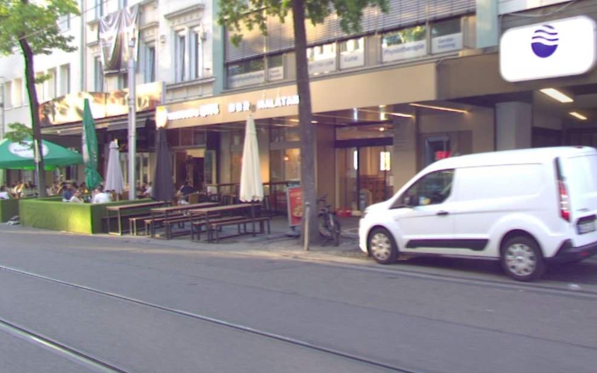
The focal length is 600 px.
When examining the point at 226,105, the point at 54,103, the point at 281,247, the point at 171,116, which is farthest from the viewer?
the point at 54,103

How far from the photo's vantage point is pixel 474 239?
8650 mm

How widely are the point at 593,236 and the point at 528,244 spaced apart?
0.90 metres

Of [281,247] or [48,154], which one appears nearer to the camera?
[281,247]

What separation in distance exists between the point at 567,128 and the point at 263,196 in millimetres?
8346

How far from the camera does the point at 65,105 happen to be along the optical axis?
2693 centimetres

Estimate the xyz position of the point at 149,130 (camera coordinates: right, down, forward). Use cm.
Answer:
(-592, -221, 2514)

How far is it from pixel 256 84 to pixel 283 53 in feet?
5.76

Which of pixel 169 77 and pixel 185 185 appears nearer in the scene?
pixel 185 185

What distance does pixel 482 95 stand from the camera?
38.1ft

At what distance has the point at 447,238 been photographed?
9036mm

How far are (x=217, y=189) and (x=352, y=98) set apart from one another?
9.60 meters

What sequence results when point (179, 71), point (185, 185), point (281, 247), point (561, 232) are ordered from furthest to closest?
point (179, 71), point (185, 185), point (281, 247), point (561, 232)

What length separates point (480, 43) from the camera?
46.1ft

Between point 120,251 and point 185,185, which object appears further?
point 185,185

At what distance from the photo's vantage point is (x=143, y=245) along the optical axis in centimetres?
1450

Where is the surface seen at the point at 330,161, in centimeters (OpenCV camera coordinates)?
(105, -78, 1916)

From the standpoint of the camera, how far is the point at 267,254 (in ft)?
39.5

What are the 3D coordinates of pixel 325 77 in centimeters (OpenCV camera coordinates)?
(83, -321, 1807)

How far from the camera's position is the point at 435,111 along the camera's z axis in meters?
15.4

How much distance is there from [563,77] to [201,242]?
8.86m

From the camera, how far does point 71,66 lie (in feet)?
104

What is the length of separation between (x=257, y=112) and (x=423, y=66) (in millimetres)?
5744
